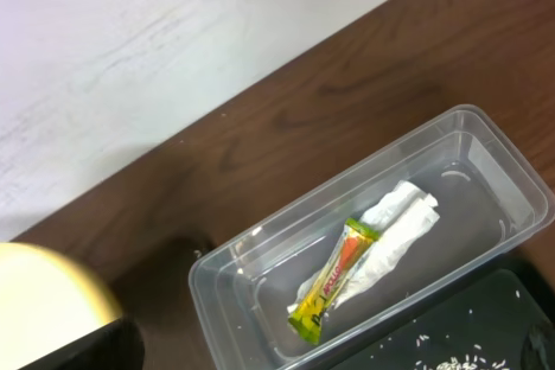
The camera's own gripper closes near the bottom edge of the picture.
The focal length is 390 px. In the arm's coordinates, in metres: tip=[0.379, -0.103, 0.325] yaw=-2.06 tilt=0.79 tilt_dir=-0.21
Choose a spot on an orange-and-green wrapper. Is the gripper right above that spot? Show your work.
Orange-and-green wrapper: pixel (358, 237)
Spot straight below the gripper: (415, 343)
Offset right in the picture ~ -0.053 m
Offset up in the picture ~ 0.110 m
Picture right, in the arm's axes = (cos(yaw), sin(yaw)) = (cos(-2.06), sin(-2.06)) = (-0.470, -0.883)
Picture up, in the arm's axes = (-sin(yaw), cos(yaw)) = (0.883, -0.470)
Move = offset right * picture right + offset up * picture up = -0.053 * (-0.470, -0.883) + 0.110 * (0.883, -0.470) = (0.122, -0.005) m
New position = tip + move = (0.379, -0.103) + (0.122, -0.005) = (0.501, -0.108) m
Length of the move = sqrt(0.122**2 + (-0.005)**2) = 0.122 m
Lined up (within 0.02 m)? 0.122 >= 0.02, so no
